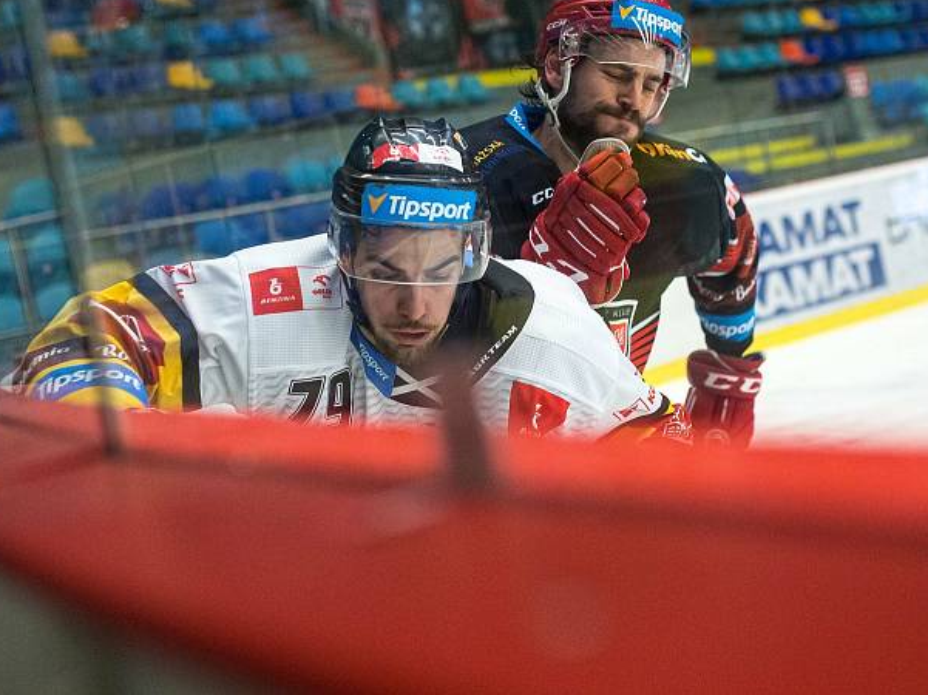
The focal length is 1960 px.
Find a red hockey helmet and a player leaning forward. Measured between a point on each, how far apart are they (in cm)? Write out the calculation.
Red hockey helmet: pixel (615, 20), depth ≈ 384.8 cm
Player leaning forward: pixel (359, 318), depth ≈ 318.8 cm
Difference in the image plane ≈ 72.7 cm
Depth difference = 384.8 − 318.8 = 66.0 cm
Straight-line distance = √(difference in the image plane² + depth difference²) = √(72.7² + 66.0²) = 98.2 cm
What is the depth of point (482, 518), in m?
1.690
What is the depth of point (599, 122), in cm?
377.7
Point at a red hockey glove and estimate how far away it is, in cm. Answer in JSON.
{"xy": [592, 226], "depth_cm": 354.0}
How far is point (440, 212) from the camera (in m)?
3.130
